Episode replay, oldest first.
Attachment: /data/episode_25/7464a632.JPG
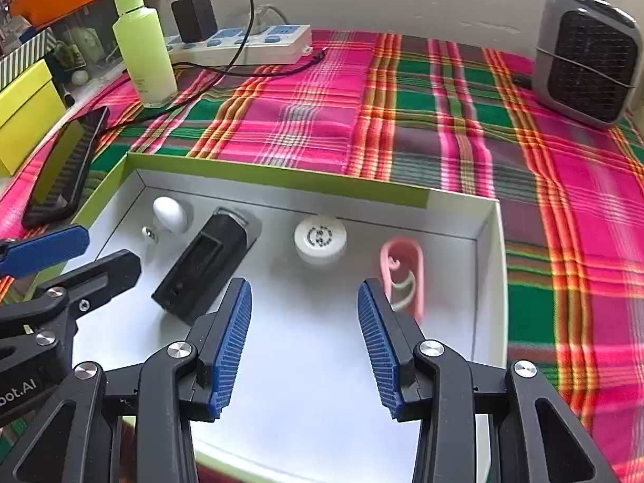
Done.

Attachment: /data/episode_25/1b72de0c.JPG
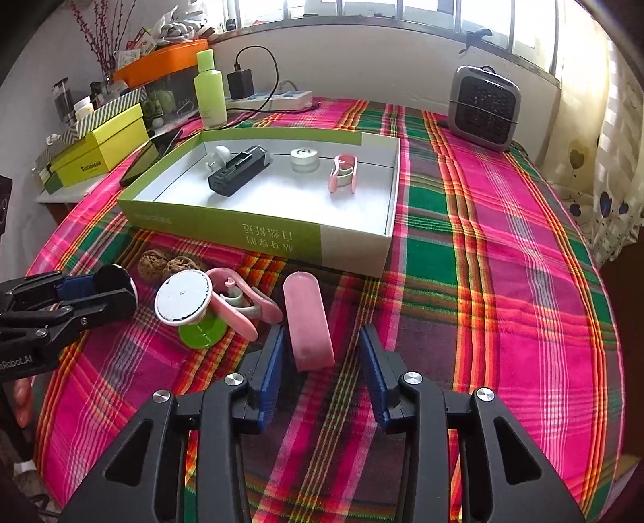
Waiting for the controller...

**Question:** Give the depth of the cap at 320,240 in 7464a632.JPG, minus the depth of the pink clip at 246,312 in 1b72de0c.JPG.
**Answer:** 38mm

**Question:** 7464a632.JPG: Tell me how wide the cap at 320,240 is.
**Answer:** 27mm

